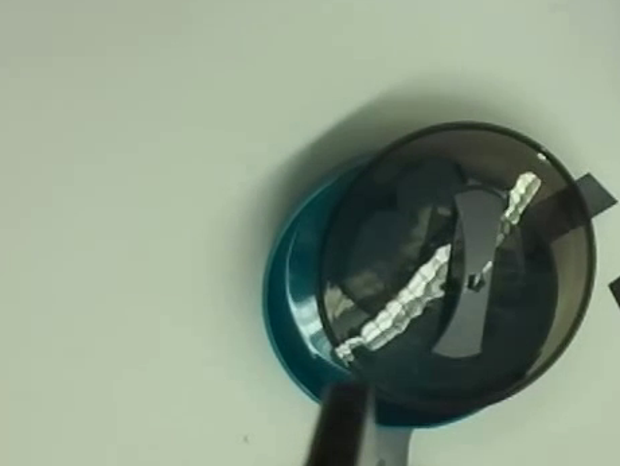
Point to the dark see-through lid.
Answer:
[474, 270]

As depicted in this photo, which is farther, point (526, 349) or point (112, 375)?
point (112, 375)

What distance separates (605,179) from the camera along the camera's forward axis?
1.277ft

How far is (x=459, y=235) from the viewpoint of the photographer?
36.5 cm

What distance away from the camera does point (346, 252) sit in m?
0.37

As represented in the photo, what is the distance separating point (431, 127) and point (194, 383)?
0.482ft

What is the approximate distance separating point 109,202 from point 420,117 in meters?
0.12

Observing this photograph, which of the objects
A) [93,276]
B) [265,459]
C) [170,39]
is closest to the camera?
[170,39]

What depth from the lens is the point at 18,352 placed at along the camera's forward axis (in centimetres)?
41.2

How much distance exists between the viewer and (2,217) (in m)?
0.39

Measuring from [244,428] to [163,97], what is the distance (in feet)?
0.47

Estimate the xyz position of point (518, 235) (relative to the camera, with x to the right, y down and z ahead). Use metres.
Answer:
(0.080, 0.001, 0.371)

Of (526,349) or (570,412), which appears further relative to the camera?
(570,412)

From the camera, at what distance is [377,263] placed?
368 millimetres

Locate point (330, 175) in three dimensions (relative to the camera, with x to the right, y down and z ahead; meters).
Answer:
(0.008, -0.022, 0.382)

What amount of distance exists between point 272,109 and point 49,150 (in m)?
0.08

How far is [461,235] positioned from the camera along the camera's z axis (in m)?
0.37

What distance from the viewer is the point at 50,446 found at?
42.6 cm
